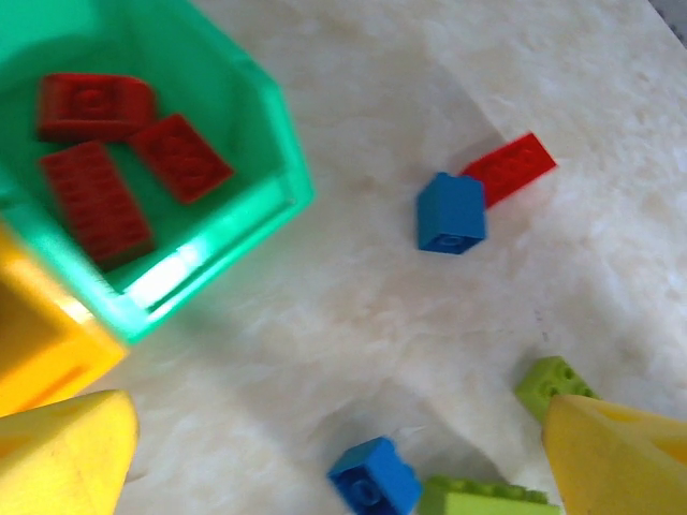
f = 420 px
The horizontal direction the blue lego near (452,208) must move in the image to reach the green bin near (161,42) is left.
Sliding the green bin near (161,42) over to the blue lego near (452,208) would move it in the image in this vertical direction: down.
